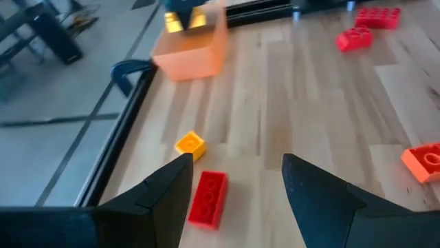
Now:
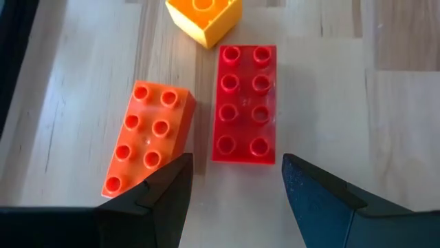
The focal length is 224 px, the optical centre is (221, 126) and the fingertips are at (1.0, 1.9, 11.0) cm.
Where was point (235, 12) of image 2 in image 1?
[204, 147]
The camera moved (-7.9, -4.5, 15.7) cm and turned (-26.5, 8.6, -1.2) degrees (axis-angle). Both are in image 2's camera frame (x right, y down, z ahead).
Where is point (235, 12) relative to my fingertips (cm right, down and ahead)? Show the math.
Same point in image 1: (204, 147)
Lens distortion: small
Without the rotation = (204, 147) rotated by (26.5, -8.6, 1.2) degrees = (167, 38)
Parallax in x = 167 − 235 = -68 px
Pixels from centre = 167 − 221 = -54 px
Depth = (focal length × move right − pixels from centre × move ahead) / parallax = (224 × (-7.9) − (-54) × 15.7) / (-68) = (-1769.6 − (-847.8)) / (-68) = -921.8 / (-68) = 13.6 cm
Right of the camera = (x − centre x) × depth / focal length = (235 − 221) × 13.6 / 224 = 0.8 cm
Down from the camera = (y − centre y) × depth / focal length = (12 − 126) × 13.6 / 224 = -6.9 cm
From the fingertips = (right, down, depth) − fingertips = (0.8, -6.9, 13.6) − (1.0, 1.9, 11.0) = (-0.2, -8.8, 2.6) cm
Between the fingers? no
